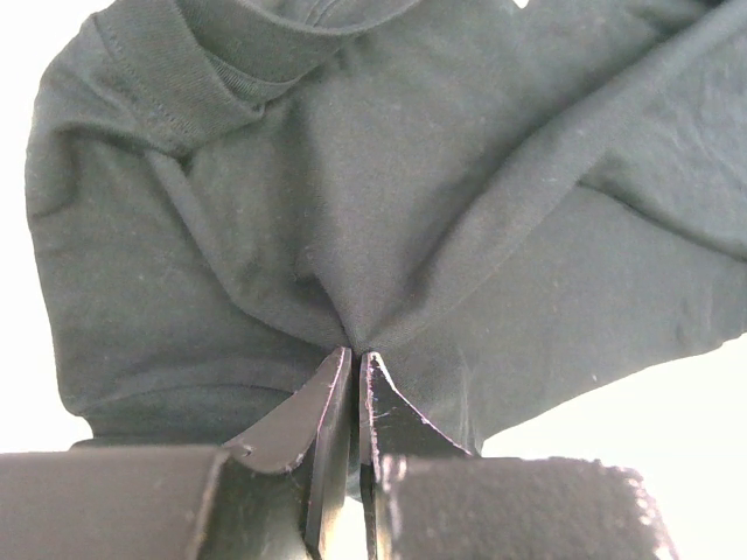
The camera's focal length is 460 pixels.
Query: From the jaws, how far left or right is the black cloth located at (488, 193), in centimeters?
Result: Right by 5.8 cm
